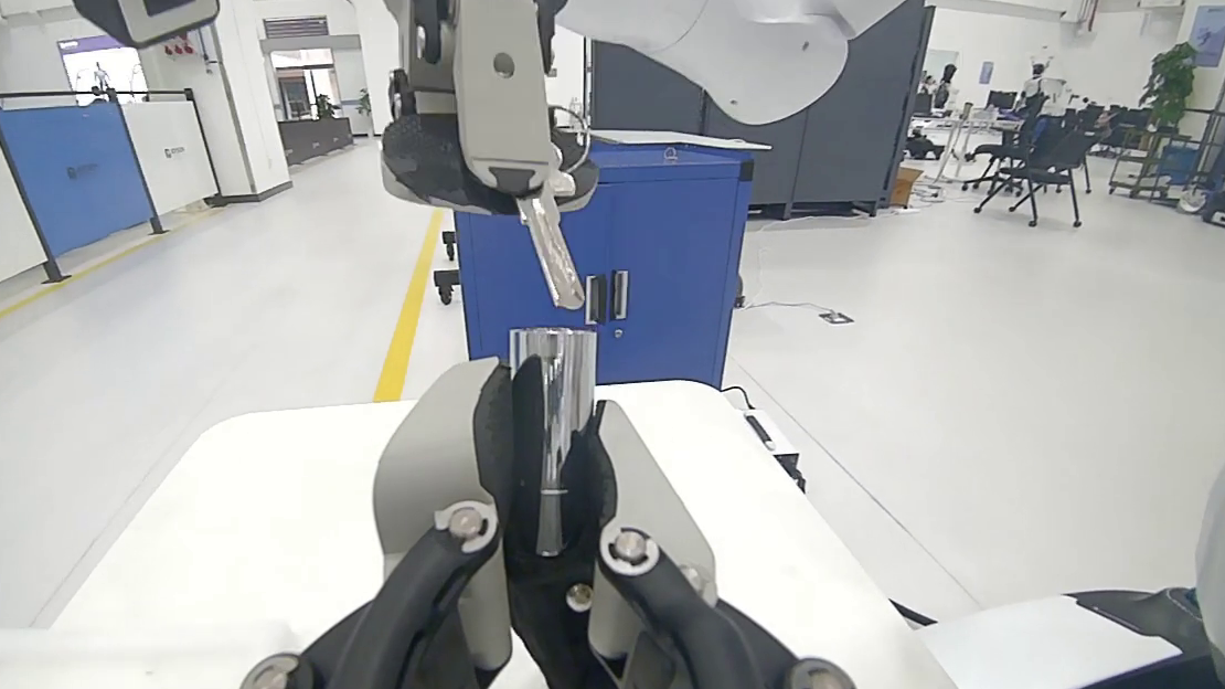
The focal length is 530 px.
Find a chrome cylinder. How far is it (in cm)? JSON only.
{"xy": [566, 356], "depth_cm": 11.8}
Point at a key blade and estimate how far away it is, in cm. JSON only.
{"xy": [536, 210], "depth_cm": 13.3}
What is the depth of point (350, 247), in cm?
385.2
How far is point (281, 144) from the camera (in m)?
6.018
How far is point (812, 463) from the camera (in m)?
1.606
